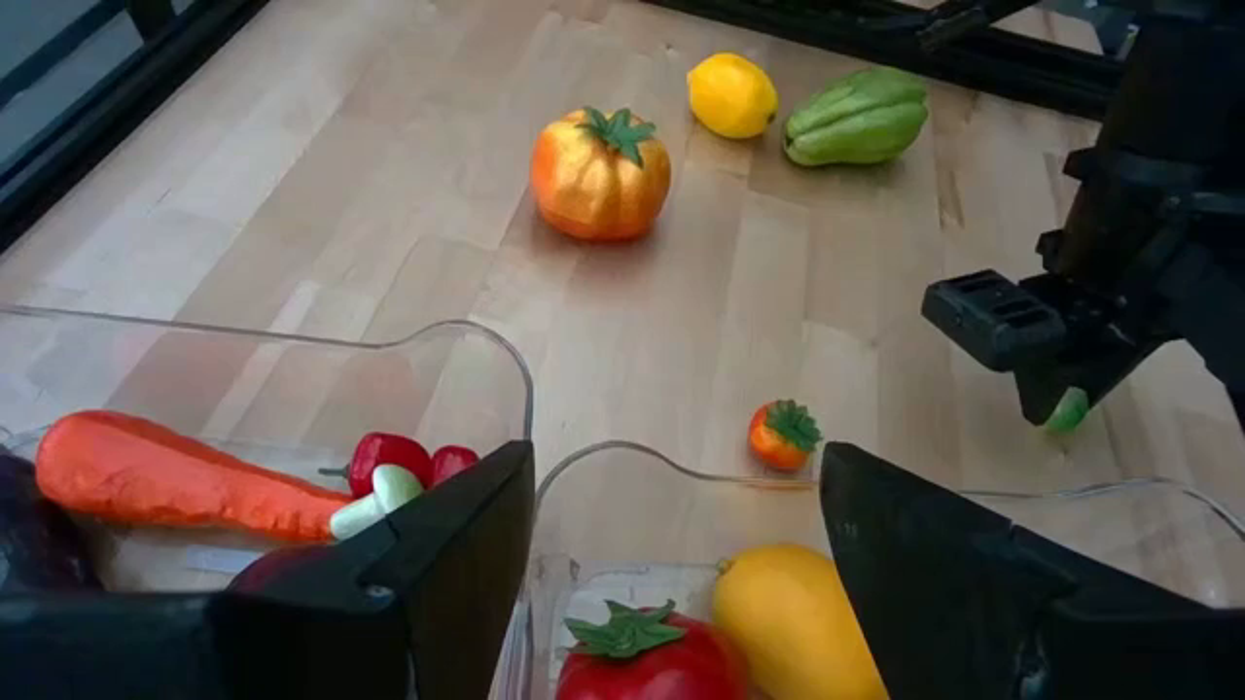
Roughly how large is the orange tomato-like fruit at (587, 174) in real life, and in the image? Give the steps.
Physical size ≈ 7.9 cm
Endpoints: (532, 174), (670, 174)
Apparent size = 670 - 532 = 138 px
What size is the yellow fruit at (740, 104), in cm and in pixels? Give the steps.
Physical size ≈ 6.1 cm
Endpoints: (700, 64), (763, 127)
Apparent size = sqrt((763 - 700)^2 + (127 - 64)^2) = 89 px
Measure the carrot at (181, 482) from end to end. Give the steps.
Physical size ≈ 10.9 cm
Endpoints: (39, 447), (327, 519)
Apparent size = sqrt((327 - 39)^2 + (519 - 447)^2) = 297 px
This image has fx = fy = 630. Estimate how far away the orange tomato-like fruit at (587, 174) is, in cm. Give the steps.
Distance from the camera = focal length * physical size / apparent size = 630 * 7.9 / 138 = 36.1 cm
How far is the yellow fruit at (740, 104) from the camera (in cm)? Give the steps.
Distance from the camera = focal length * physical size / apparent size = 630 * 6.1 / 89 = 43.2 cm
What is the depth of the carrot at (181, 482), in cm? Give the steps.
Distance from the camera = focal length * physical size / apparent size = 630 * 10.9 / 297 = 23.1 cm
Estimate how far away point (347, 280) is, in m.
0.345
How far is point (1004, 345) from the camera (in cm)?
26.0
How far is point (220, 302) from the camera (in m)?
0.328
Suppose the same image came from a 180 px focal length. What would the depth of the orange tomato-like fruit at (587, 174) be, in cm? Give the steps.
Distance from the camera = focal length * physical size / apparent size = 180 * 7.9 / 138 = 10.3 cm
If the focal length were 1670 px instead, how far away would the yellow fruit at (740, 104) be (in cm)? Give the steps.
Distance from the camera = focal length * physical size / apparent size = 1670 * 6.1 / 89 = 114.5 cm
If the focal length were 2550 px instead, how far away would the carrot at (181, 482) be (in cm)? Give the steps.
Distance from the camera = focal length * physical size / apparent size = 2550 * 10.9 / 297 = 93.6 cm
